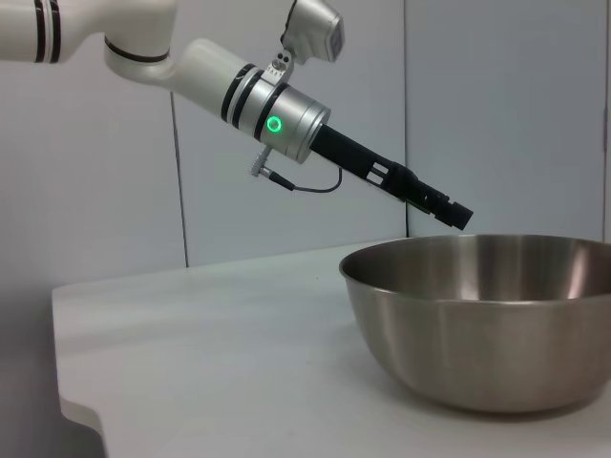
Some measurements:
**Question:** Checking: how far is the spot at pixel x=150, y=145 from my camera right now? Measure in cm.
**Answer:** The spot at pixel x=150, y=145 sits about 82.8 centimetres away.

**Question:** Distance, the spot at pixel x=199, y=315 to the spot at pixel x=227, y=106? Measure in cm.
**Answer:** Approximately 24.8 centimetres.

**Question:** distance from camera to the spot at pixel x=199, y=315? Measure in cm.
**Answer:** Close to 64.0 centimetres.

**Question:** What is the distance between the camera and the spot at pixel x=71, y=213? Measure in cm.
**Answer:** About 79.9 centimetres from the camera.

